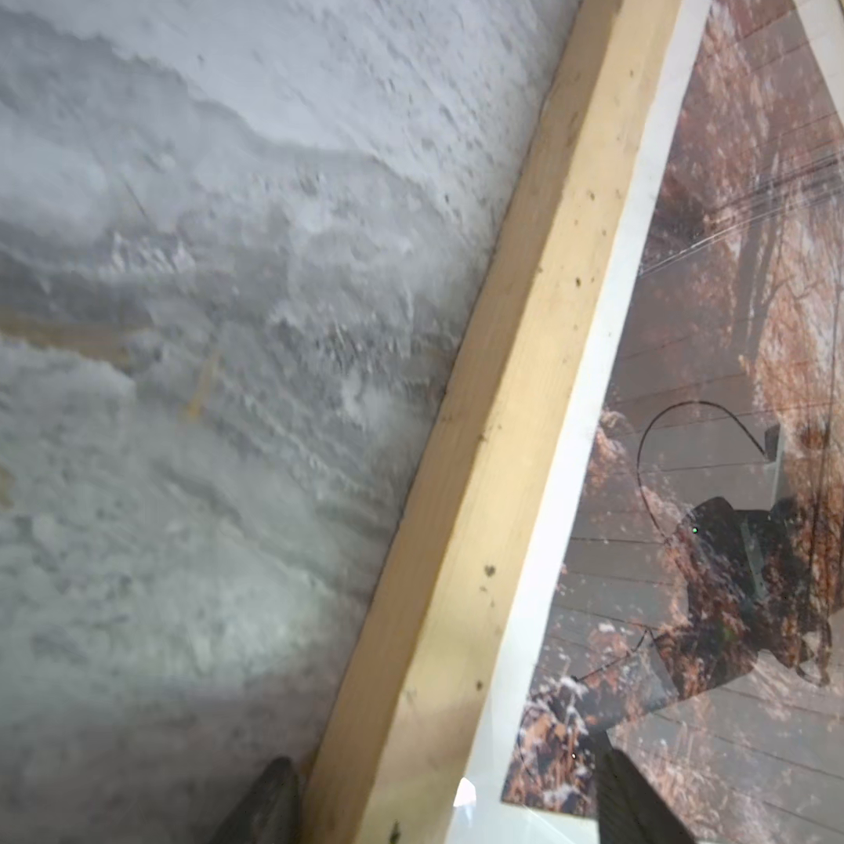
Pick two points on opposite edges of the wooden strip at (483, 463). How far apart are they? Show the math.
Actual size ~ 2.7 cm
Endpoints: (426, 447), (545, 481)
Size in the image = sqrt((545 - 426)**2 + (481 - 447)**2) = 124 px
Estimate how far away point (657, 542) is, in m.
0.160
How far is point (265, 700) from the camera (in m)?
0.097
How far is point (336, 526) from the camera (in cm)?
10.7
